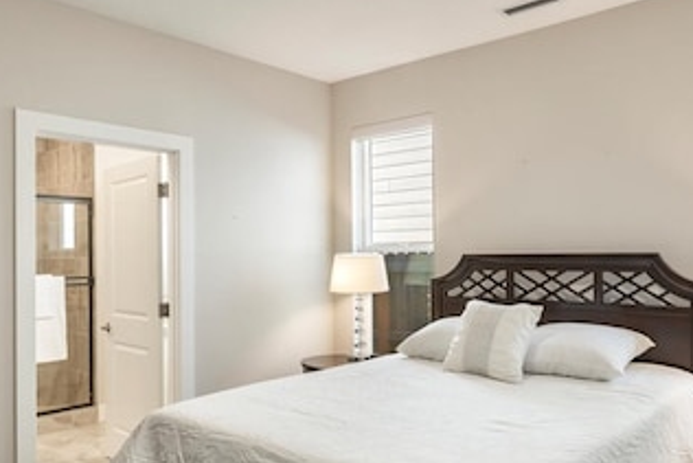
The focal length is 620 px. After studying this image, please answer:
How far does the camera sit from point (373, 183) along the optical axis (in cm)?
468

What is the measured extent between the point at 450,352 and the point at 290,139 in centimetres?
211

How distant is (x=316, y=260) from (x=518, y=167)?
166 cm

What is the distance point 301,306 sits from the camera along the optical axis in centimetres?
450

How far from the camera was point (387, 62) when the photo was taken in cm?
433

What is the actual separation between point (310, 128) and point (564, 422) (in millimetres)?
3118

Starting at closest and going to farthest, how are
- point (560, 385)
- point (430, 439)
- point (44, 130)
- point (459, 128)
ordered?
point (430, 439) → point (560, 385) → point (44, 130) → point (459, 128)

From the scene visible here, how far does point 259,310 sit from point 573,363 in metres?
2.17

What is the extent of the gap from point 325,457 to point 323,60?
10.1 feet

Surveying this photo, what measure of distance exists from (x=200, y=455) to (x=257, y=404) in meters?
0.33

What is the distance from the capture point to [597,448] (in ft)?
5.93

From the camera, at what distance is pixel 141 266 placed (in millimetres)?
4155

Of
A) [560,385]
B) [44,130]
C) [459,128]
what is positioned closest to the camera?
[560,385]

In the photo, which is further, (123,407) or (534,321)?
(123,407)

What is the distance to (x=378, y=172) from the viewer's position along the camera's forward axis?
183 inches

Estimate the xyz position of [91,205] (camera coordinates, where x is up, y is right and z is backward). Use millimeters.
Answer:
(228, -2343, -5765)

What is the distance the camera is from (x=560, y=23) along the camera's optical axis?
140 inches

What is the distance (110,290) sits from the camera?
4586mm

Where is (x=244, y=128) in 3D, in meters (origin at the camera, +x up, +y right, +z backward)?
(0.67, -0.67, -4.18)

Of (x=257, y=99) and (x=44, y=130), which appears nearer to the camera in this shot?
(x=44, y=130)

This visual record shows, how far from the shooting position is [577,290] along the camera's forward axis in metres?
3.38

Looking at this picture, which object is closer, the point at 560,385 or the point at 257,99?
the point at 560,385

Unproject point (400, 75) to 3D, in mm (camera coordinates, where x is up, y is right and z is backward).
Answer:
(1071, 378, -4378)
